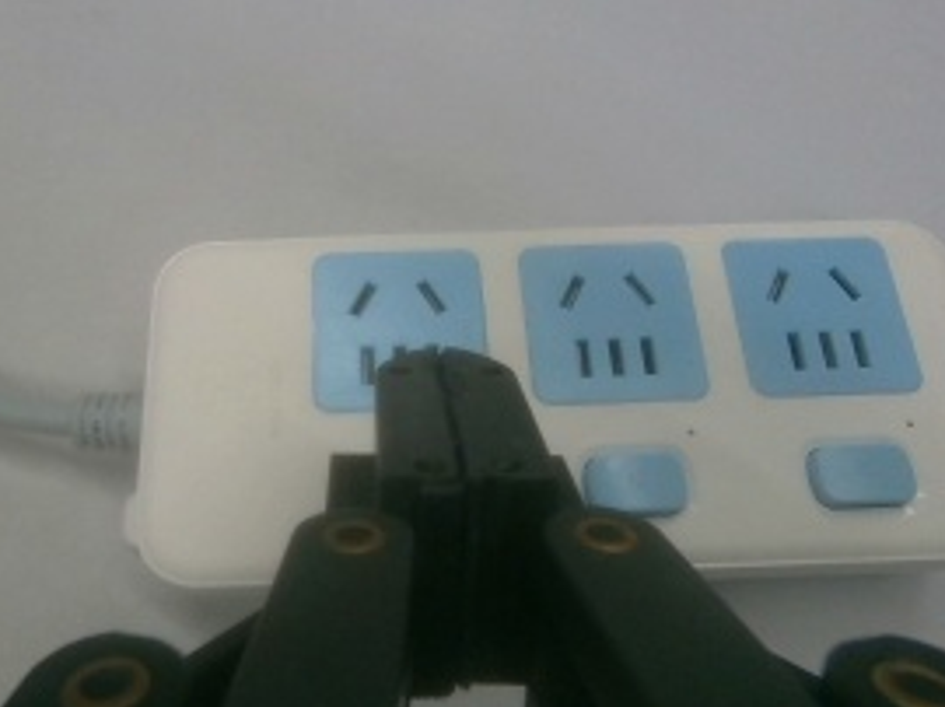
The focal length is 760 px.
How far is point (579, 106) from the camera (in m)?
0.205
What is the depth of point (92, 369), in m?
0.180
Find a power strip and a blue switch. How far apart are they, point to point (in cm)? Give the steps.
Power strip: pixel (750, 362), depth ≈ 14.7 cm
Blue switch: pixel (862, 474), depth ≈ 13.7 cm
Difference across the image ≈ 2.6 cm
Depth difference = 14.7 - 13.7 = 1.0 cm
Distance = sqrt(difference across the image^2 + depth difference^2) = sqrt(2.6^2 + 1.0^2) = 2.8 cm
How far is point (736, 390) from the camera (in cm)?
14.5
